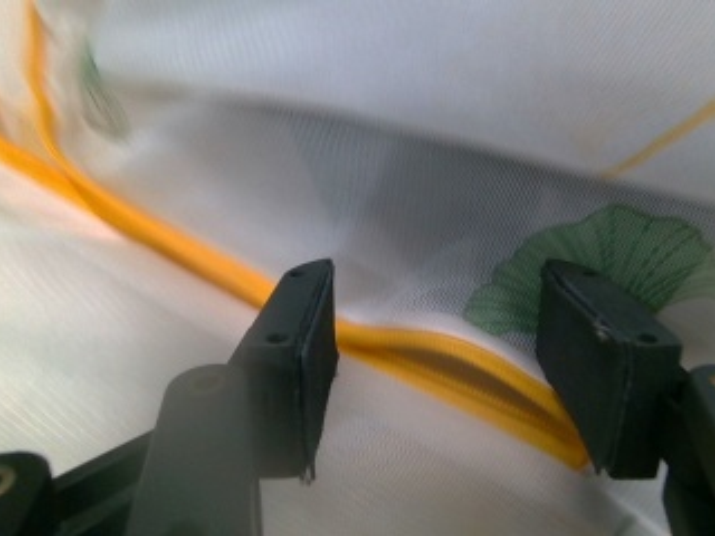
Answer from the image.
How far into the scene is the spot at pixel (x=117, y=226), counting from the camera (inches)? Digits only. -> 7
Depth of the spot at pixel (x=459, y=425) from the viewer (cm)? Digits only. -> 11
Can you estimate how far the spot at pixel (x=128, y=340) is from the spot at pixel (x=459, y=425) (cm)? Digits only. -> 10
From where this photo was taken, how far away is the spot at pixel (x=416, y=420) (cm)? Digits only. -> 11
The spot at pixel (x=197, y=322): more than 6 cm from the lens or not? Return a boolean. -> true
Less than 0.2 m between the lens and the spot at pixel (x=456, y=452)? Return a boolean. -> true
